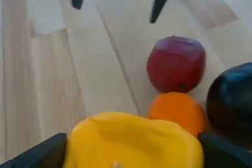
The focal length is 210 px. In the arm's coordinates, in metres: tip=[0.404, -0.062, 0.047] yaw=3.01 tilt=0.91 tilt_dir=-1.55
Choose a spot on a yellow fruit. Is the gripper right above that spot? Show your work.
Yellow fruit: at (131, 166)
Spot straight below the gripper: (135, 143)
Gap right in the image ≈ -0.002 m
Gap up in the image ≈ -0.015 m
Image right, in the arm's axes = (cos(yaw), sin(yaw)) = (cos(3.01), sin(3.01)) = (-0.991, 0.131)
Image up, in the arm's axes = (-sin(yaw), cos(yaw)) = (-0.131, -0.991)
Move = gap right × image right + gap up × image up = -0.002 × (-0.991, 0.131) + (-0.015) × (-0.131, -0.991) = (0.004, 0.015) m
Target = tip + move = (0.404, -0.062) + (0.004, 0.015) = (0.408, -0.047) m
Length of the move = √(0.004² + 0.015²) = 0.016 m
Lined up (within 0.02 m)? 0.016 < 0.02, so yes
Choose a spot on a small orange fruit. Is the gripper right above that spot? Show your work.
Small orange fruit: at (176, 112)
Spot straight below the gripper: (135, 143)
Gap right in the image ≈ 0.026 m
Gap up in the image ≈ 0.032 m
Image right, in the arm's axes = (cos(yaw), sin(yaw)) = (cos(3.01), sin(3.01)) = (-0.991, 0.131)
Image up, in the arm's axes = (-sin(yaw), cos(yaw)) = (-0.131, -0.991)
Move = gap right × image right + gap up × image up = 0.026 × (-0.991, 0.131) + 0.032 × (-0.131, -0.991) = (-0.030, -0.028) m
Target = tip + move = (0.404, -0.062) + (-0.030, -0.028) = (0.374, -0.090) m
Length of the move = √((-0.030)² + (-0.028)²) = 0.041 m
Lined up (within 0.02 m)? 0.041 ≥ 0.02, so no
